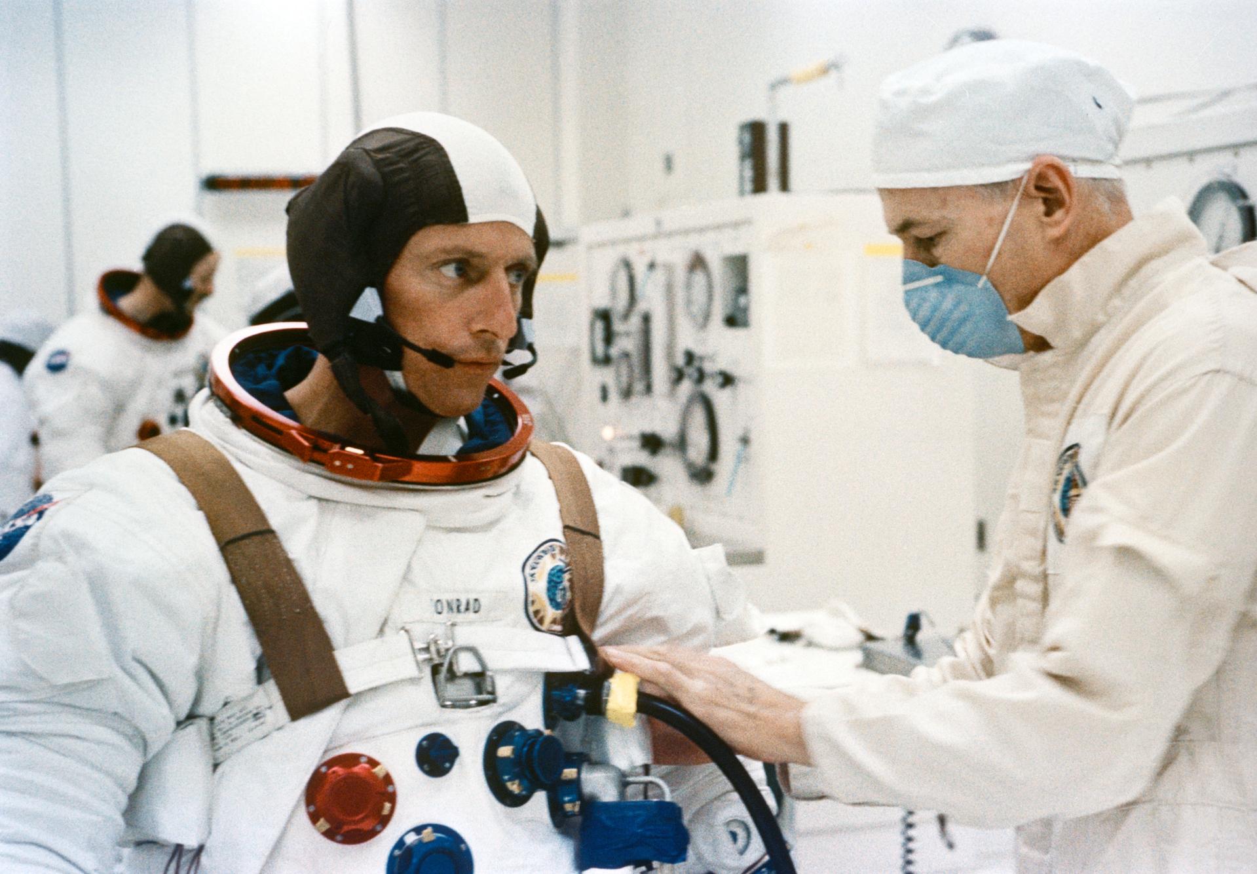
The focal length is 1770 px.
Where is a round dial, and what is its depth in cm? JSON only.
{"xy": [699, 437], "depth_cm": 356.3}
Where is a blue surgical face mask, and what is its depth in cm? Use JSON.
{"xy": [963, 304], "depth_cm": 172.5}
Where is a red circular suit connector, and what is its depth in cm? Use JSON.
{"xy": [351, 798], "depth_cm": 146.1}
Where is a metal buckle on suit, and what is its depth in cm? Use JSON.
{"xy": [452, 674], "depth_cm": 151.0}
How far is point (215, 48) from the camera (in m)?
4.66
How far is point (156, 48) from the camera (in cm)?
455.7
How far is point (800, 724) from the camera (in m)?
1.57
